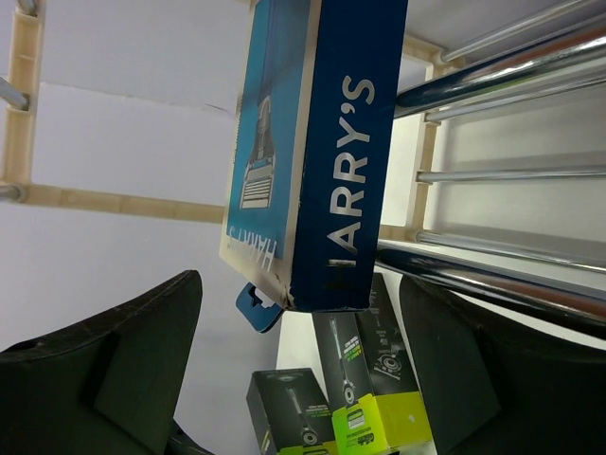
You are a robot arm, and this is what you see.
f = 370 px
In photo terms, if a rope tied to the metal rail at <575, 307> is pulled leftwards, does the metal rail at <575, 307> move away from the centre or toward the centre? toward the centre
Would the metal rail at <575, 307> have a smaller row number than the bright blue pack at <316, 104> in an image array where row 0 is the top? no
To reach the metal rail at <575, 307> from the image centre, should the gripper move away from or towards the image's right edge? towards
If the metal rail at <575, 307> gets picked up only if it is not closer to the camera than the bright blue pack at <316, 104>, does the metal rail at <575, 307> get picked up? no
